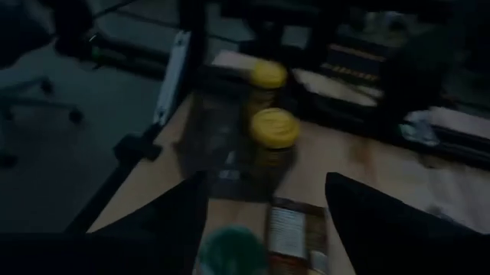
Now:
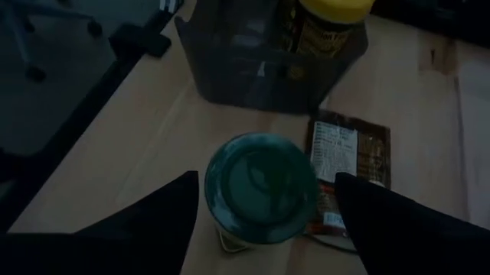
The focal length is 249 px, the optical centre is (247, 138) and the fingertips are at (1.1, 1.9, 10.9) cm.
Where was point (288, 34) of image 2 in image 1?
[247, 151]
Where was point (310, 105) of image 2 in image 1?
[268, 194]
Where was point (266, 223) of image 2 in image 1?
out of view
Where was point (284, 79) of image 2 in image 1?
[247, 180]
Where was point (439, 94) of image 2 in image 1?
[361, 181]
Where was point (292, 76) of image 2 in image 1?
[253, 177]
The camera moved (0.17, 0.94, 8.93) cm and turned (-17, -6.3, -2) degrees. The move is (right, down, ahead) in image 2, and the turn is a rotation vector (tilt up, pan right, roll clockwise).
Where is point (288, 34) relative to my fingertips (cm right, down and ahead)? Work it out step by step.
Same point in image 1: (247, 151)
Lens distortion: small
With the camera's turn undone = (247, 151) rotated by (17, 6.3, 2) degrees = (276, 76)
Parallax in y = 76 - 34 = 42 px
Pixels from centre = 76 - 138 = -62 px
Depth = (focal length * move down - pixels from centre * move ahead) / parallax = (249 * 0.94 - (-62) * 8.93) / 42 = (234.06 - (-553.66)) / 42 = 787.72 / 42 = 18.8 cm
Right of the camera = (x - centre x) * depth / focal length = (288 - 247) * 18.8 / 249 = 3.1 cm
Down from the camera = (y - centre y) * depth / focal length = (34 - 138) * 18.8 / 249 = -7.9 cm
From the fingertips = (right, down, depth) - fingertips = (3.1, -7.9, 18.8) - (1.1, 1.9, 10.9) = (2.0, -9.8, 7.9) cm
Between the fingers? no
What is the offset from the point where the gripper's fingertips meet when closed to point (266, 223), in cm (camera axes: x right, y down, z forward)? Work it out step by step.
Same point in image 1: out of view, so can't triangulate
Depth: about 9.1 cm
Right of the camera = (x - centre x) * depth / focal length = (266 - 247) * 9.1 / 249 = 0.7 cm
Down from the camera = (y - centre y) * depth / focal length = (223 - 138) * 9.1 / 249 = 3.1 cm
From the fingertips = (right, down, depth) - fingertips = (0.7, 3.1, 9.1) - (1.1, 1.9, 10.9) = (-0.4, 1.2, -1.8) cm
Between the fingers? yes
